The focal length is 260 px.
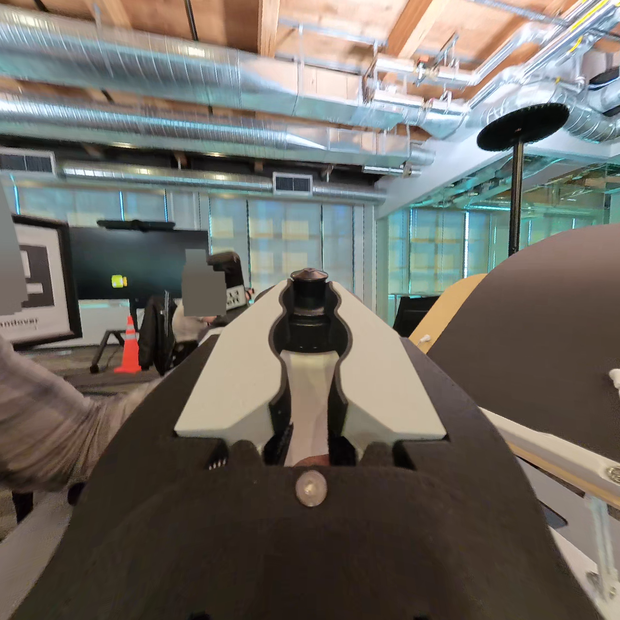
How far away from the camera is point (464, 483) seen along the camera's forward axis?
2.13 inches

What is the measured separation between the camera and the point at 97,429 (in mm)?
373

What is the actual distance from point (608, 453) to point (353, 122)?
341.4 cm

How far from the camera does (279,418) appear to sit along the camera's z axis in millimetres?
72

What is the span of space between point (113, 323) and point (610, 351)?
552.9 centimetres

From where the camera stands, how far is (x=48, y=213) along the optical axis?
4.320m

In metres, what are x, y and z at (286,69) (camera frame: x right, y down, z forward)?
(-0.216, -2.188, 2.364)

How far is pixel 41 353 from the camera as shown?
4.104 m

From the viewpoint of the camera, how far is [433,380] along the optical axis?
7.7 cm

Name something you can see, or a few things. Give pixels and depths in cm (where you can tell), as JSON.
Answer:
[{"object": "black cap", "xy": [308, 295], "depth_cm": 13.6}, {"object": "black pole lamp", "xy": [516, 201], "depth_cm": 148.2}, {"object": "seated person", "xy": [188, 325]}, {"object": "orange cone", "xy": [129, 345], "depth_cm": 330.0}]

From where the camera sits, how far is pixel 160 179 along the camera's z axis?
4.073 meters

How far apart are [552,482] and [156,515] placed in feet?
1.893

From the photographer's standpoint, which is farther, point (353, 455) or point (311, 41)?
point (311, 41)

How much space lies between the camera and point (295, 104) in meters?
2.552

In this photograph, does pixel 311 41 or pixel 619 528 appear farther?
pixel 311 41

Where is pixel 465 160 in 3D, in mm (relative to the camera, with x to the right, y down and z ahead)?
(1897, -1818, 3166)

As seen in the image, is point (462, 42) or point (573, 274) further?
point (462, 42)

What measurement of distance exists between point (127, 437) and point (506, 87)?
12.288 feet
